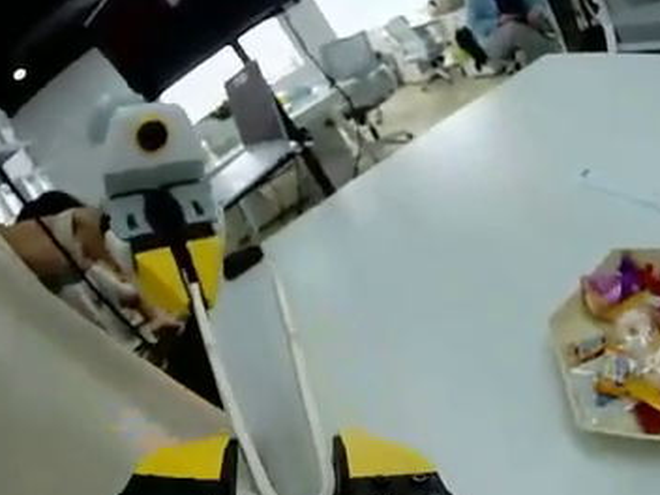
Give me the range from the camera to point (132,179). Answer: ~25.3 centimeters
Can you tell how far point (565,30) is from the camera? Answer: ~264.8 centimeters
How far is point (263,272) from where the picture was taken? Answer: ~74.2 centimeters
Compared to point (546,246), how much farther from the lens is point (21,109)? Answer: ~305.2 centimeters
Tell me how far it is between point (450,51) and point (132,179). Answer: ~456.2 centimeters
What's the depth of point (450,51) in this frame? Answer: ~396.6 centimeters
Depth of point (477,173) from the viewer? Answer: ~65.2 centimeters
